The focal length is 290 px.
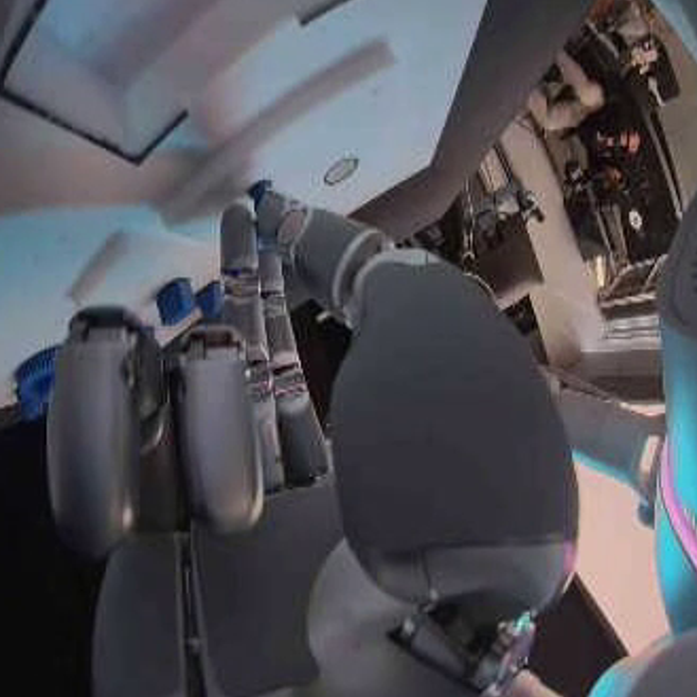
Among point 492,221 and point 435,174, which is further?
point 492,221

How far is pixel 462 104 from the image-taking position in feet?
0.525

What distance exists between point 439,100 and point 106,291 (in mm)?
212

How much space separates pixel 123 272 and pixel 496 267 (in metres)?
1.632

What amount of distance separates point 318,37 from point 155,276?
133 mm

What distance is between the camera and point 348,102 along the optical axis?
0.343 ft

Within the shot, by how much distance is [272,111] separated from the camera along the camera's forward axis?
8.7 centimetres

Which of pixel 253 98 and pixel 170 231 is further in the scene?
pixel 170 231

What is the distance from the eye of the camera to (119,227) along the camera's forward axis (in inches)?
3.57

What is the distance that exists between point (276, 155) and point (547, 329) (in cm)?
341.7

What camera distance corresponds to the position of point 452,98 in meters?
0.146

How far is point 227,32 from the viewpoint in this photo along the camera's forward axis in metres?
0.041

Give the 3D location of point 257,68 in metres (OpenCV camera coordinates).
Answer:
(-0.028, -0.068, 0.067)

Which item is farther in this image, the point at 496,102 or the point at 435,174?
the point at 435,174

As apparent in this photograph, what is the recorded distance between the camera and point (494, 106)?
188 mm

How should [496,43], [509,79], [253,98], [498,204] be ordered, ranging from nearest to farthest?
1. [253,98]
2. [496,43]
3. [509,79]
4. [498,204]

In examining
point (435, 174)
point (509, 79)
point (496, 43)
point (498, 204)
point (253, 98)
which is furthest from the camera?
point (498, 204)

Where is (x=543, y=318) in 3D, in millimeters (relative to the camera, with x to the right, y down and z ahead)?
(2121, -217, 2683)

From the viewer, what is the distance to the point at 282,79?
0.077 metres

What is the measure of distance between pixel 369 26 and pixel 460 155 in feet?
0.788

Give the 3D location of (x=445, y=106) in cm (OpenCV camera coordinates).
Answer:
(6.5, -12.4, 15.2)

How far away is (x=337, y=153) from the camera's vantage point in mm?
139

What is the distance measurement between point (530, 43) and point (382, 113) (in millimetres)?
115
